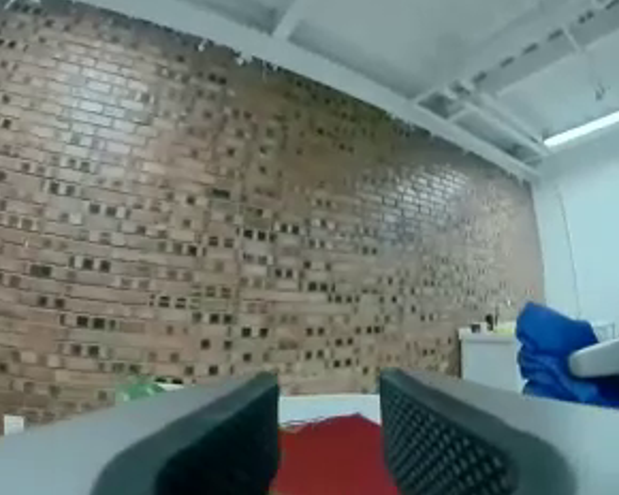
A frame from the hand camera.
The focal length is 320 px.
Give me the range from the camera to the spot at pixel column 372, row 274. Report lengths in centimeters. About 226.2 cm
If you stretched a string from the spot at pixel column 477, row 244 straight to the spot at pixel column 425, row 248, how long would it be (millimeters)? About 840 mm
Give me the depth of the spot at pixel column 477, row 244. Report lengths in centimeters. About 303.2 cm
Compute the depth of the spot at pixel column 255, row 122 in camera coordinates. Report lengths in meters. About 1.978 m
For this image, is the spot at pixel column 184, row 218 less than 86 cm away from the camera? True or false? False
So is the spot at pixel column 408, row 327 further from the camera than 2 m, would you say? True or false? True
